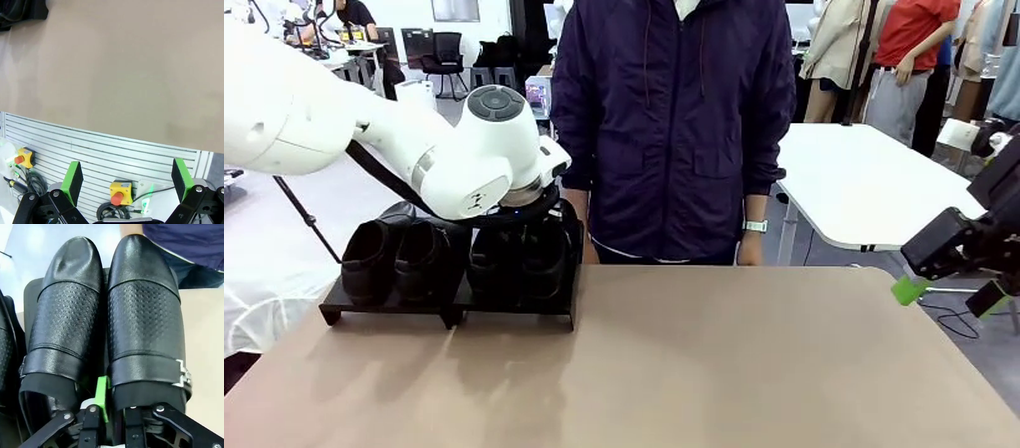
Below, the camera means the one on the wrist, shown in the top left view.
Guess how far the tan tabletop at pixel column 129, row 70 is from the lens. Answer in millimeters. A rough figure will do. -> roughly 424 mm
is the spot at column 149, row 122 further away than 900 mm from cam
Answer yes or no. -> no
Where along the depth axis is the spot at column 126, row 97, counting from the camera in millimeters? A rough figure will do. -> roughly 434 mm
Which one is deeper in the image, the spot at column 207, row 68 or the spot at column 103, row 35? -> the spot at column 103, row 35
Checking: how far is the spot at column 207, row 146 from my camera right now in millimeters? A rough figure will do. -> roughly 371 mm
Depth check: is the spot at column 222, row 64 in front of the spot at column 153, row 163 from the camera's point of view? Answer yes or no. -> yes
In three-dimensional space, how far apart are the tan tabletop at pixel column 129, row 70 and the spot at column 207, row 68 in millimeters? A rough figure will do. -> roughly 197 mm
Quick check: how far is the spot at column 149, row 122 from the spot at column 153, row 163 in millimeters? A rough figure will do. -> roughly 215 mm
